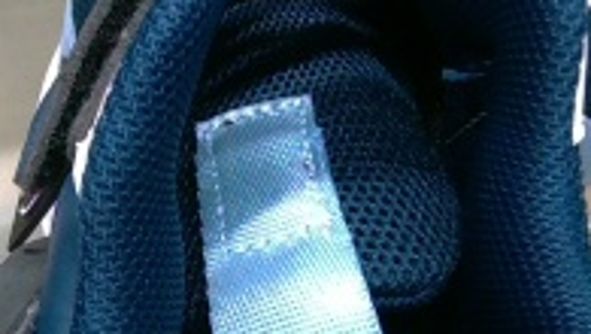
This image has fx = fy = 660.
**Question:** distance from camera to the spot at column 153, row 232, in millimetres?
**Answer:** ~70mm

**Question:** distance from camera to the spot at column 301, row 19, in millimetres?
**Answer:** ~91mm

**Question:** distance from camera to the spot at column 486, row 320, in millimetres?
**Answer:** ~77mm

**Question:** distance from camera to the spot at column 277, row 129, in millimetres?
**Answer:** ~81mm

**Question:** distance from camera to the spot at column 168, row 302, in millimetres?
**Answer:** ~70mm

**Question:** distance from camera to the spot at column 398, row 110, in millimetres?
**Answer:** ~87mm

